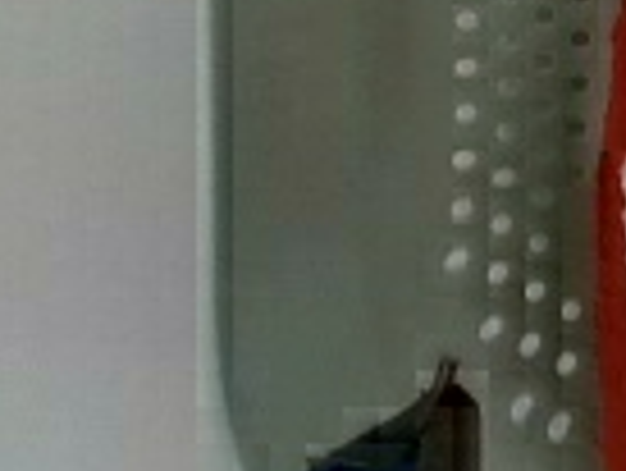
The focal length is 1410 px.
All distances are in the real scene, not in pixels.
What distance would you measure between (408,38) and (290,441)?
0.065 m

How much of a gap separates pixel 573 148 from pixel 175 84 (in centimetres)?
6.3

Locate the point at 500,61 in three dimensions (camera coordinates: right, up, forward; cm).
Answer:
(2.8, 2.6, 21.0)

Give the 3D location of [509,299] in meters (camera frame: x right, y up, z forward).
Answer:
(0.030, -0.010, 0.215)

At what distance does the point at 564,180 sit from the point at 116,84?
72 millimetres

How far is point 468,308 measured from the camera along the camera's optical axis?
217 mm

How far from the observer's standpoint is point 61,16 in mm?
227

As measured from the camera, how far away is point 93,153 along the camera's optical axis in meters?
0.227

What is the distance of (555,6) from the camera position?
0.208m

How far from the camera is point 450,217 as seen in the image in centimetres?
21.5

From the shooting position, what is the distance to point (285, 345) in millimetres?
223

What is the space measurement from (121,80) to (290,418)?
5.9 centimetres

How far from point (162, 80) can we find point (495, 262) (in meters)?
0.060

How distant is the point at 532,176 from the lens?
8.35 inches

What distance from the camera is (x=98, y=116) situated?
8.94 inches

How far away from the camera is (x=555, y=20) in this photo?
208 millimetres

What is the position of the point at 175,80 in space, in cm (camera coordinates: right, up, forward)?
(-2.1, 2.4, 22.6)
